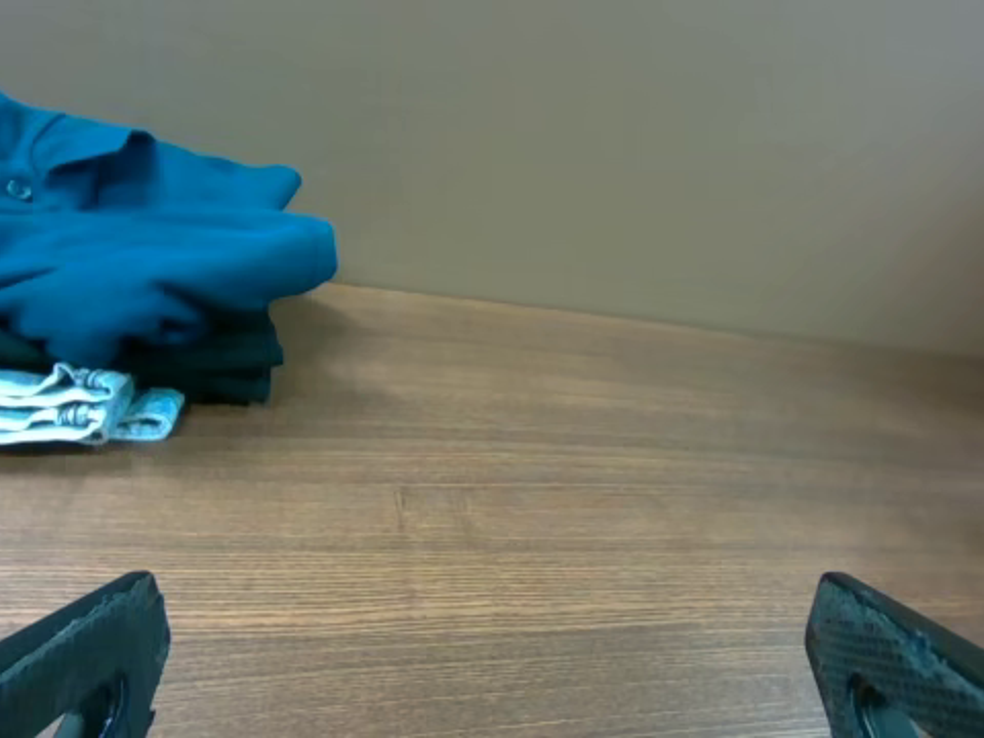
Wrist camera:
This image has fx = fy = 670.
Report fingertip-to-blue collared shirt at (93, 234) range. (in millimetres)
356

